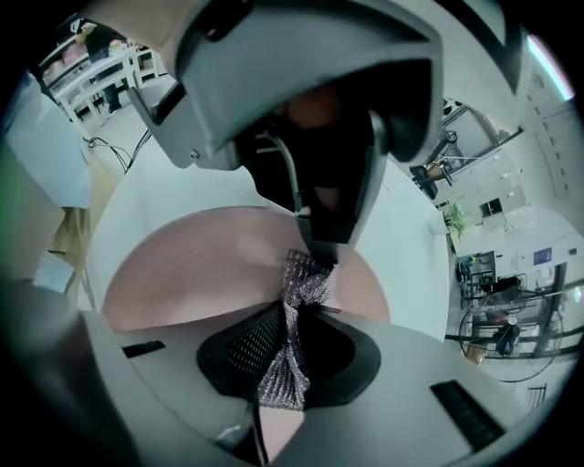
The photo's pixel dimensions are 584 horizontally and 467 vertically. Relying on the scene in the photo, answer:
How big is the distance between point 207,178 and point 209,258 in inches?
3.22

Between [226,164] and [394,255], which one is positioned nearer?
[226,164]

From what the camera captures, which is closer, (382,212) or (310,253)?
(310,253)

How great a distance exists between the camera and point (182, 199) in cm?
10.5

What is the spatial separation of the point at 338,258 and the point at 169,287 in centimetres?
13.0

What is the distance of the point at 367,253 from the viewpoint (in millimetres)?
160

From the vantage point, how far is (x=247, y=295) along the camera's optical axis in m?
0.103

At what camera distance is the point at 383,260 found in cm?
16.7

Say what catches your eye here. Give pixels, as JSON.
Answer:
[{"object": "silver mesh scrubber", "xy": [290, 337]}]

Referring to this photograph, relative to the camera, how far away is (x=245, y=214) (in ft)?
0.293

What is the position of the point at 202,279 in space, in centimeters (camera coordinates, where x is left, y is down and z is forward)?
(7.0, 3.4, 9.1)

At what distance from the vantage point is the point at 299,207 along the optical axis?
0.074 m

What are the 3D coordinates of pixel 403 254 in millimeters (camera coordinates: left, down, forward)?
(-181, 31, 189)

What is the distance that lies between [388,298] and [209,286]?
0.679ft

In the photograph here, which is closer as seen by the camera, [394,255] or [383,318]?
[383,318]

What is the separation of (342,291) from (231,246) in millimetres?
106

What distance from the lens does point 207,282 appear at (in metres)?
0.093

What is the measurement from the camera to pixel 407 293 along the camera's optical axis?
170 mm
